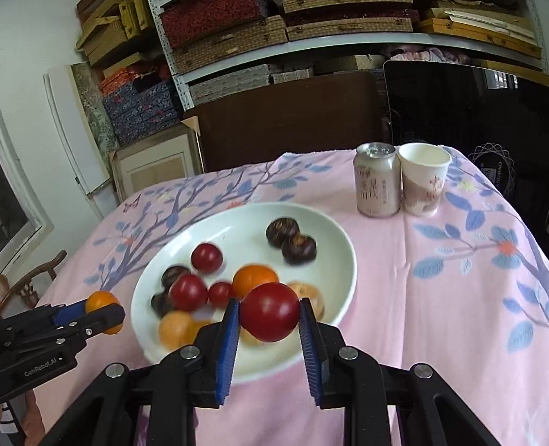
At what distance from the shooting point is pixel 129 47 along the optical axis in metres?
1.052

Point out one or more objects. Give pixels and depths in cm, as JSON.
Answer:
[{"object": "paper cup", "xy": [423, 180], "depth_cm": 27.0}, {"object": "white plate", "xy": [334, 229], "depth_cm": 28.4}, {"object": "black panel", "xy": [468, 127], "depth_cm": 75.7}, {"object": "red tomato", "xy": [271, 311], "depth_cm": 11.2}, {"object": "pink drink can", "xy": [375, 183], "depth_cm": 30.3}, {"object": "orange", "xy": [101, 301], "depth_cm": 17.2}]

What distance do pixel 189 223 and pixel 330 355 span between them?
0.403m

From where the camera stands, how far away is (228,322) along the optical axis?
0.097 metres

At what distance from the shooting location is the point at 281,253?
31.2cm

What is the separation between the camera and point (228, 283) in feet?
0.838

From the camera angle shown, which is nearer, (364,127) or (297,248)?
(297,248)

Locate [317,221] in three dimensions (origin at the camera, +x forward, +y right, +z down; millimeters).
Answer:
(309, 53, -3)

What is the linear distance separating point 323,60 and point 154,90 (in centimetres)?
90.1

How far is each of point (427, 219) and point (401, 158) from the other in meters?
0.090

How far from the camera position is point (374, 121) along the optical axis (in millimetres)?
960

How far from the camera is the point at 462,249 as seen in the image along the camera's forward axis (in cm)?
23.3

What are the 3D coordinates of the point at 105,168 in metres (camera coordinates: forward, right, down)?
(1.307, -1.062, -0.366)

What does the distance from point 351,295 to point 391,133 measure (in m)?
0.912

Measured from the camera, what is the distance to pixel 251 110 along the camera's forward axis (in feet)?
3.481

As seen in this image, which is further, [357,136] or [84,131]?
[84,131]

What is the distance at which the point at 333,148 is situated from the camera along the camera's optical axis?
1068 mm

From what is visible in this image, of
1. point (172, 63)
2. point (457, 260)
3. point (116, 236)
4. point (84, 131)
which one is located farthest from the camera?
point (84, 131)
